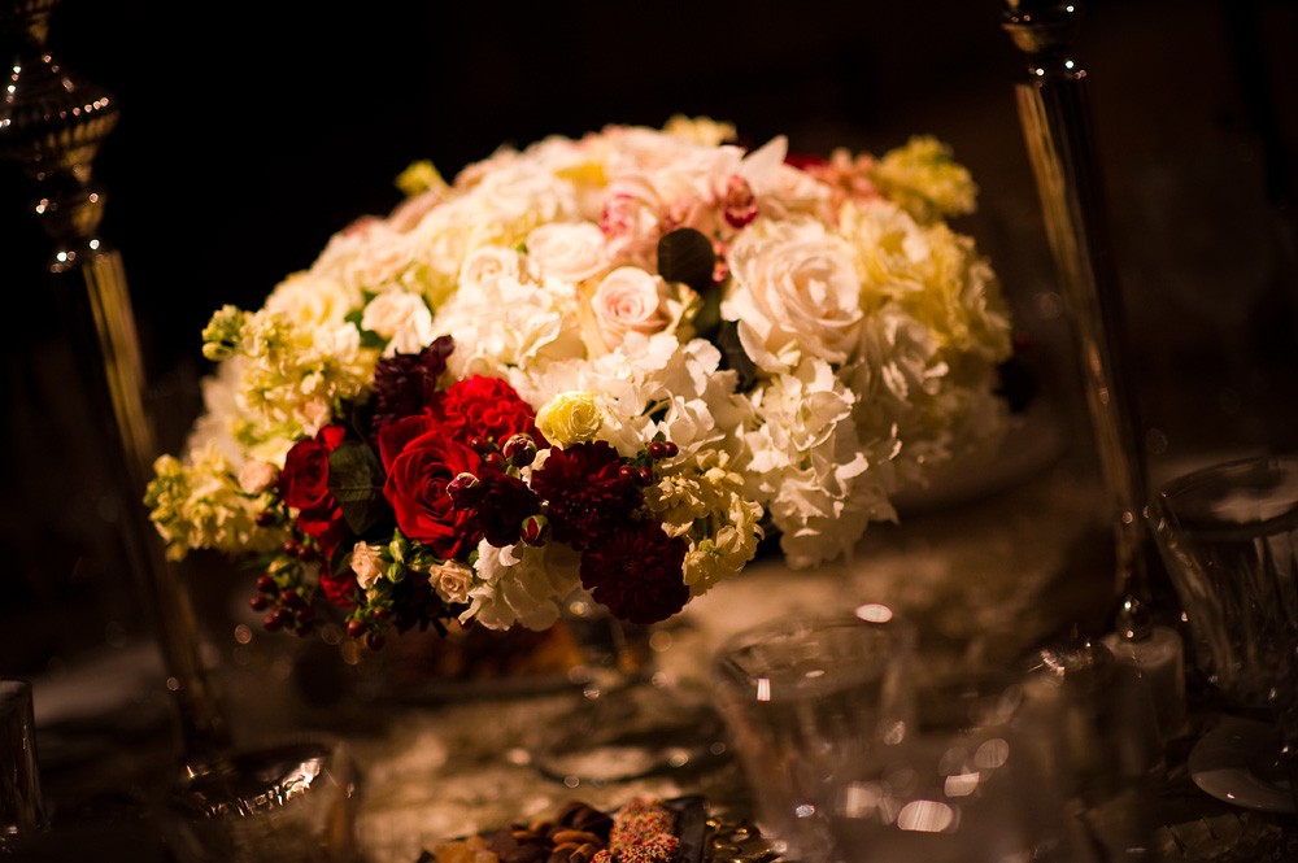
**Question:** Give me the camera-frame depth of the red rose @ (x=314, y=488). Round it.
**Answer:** The picture puts the red rose @ (x=314, y=488) at a depth of 0.98 m.

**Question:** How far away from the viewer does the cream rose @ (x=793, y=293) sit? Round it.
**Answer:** Along the camera's viewing axis, the cream rose @ (x=793, y=293) is 0.97 m out.

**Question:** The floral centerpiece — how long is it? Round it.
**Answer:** Lengthwise, the floral centerpiece comes in at around 0.41 m.

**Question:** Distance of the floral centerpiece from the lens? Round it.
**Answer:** The depth at the floral centerpiece is 0.94 m.

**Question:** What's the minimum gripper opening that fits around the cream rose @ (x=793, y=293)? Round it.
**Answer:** The cream rose @ (x=793, y=293) measures 0.06 m across.

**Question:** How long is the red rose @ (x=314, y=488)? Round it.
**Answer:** The longest measurement of the red rose @ (x=314, y=488) is around 0.06 m.

